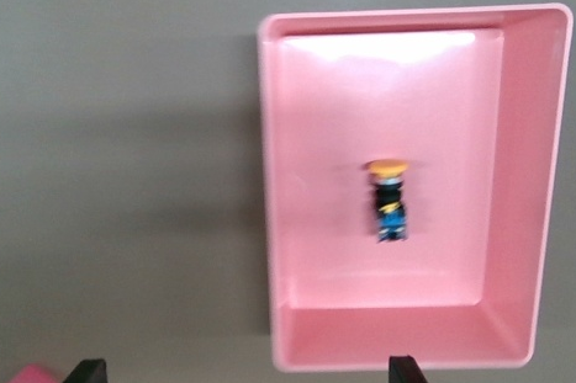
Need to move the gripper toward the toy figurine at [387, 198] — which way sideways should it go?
right
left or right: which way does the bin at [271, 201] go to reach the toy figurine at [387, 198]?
right
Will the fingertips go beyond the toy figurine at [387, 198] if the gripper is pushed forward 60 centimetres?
Yes
